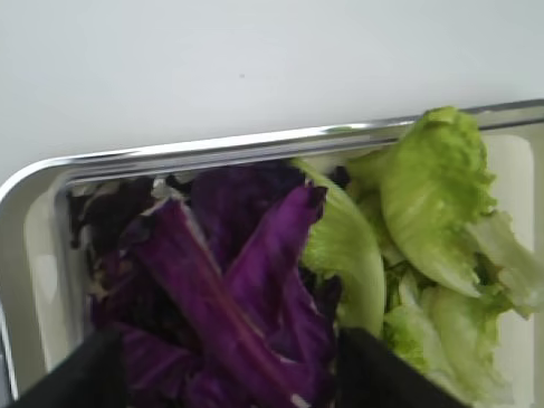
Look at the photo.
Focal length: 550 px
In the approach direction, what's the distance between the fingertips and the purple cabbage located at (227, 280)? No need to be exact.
roughly 8cm
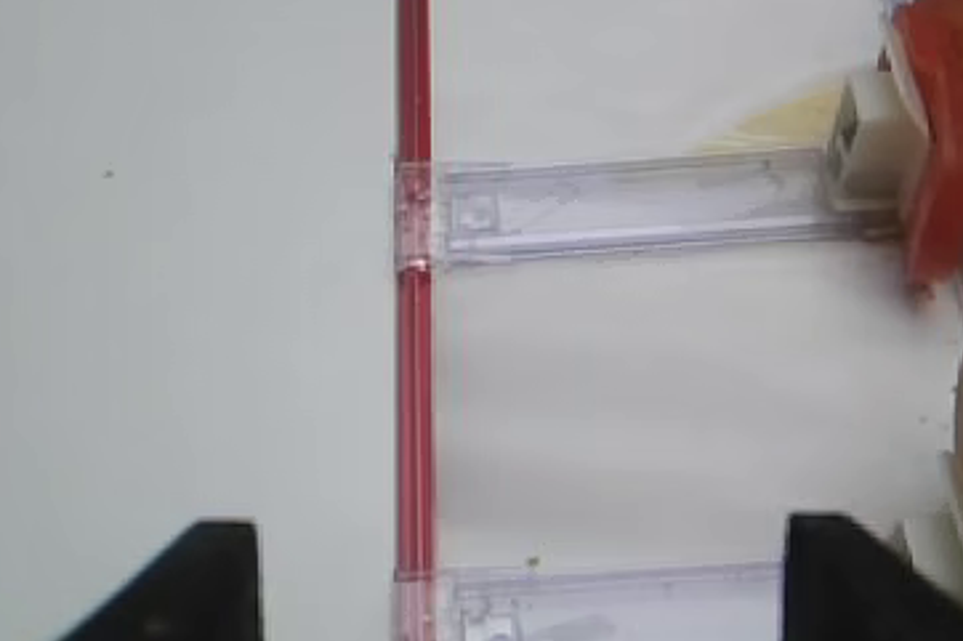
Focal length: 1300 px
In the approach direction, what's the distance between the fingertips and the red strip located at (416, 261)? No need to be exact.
roughly 27cm
